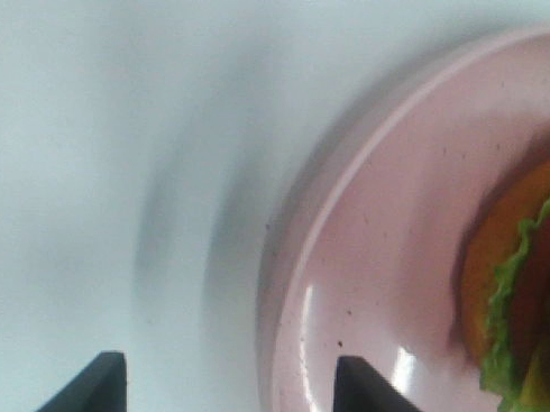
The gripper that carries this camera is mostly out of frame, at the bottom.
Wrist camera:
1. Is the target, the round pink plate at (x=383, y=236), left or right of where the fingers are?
Right
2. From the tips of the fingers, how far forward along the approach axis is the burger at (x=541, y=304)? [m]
About 0.053m
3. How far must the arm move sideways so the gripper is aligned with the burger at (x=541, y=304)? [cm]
9.5cm to the right
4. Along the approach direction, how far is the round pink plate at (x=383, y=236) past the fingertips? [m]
About 0.082m
